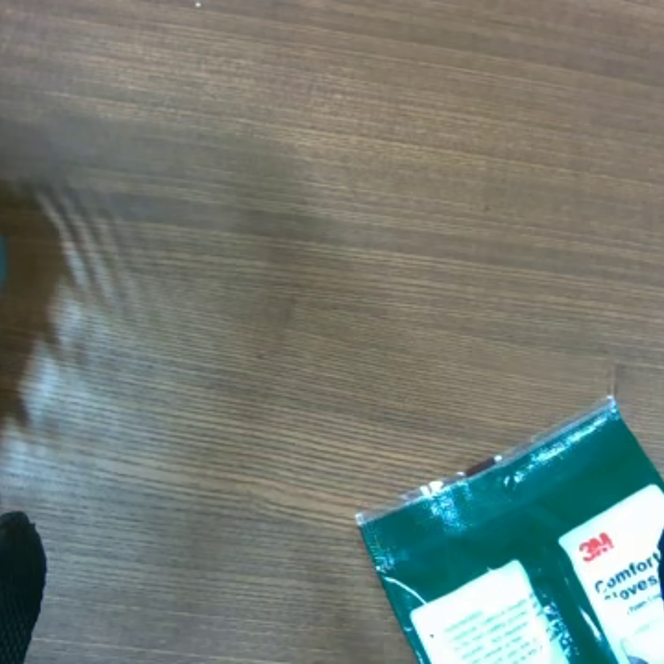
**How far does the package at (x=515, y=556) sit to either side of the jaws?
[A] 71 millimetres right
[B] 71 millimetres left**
A

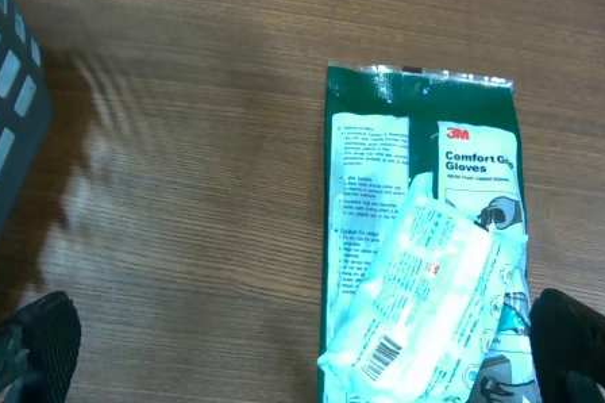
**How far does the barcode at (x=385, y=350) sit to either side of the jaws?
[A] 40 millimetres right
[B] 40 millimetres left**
A

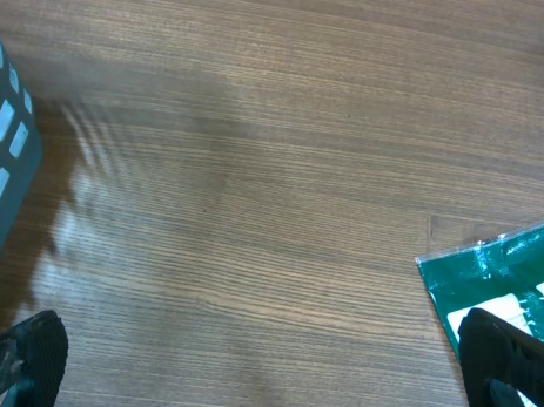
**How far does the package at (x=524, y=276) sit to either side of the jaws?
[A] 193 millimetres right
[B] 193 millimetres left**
A

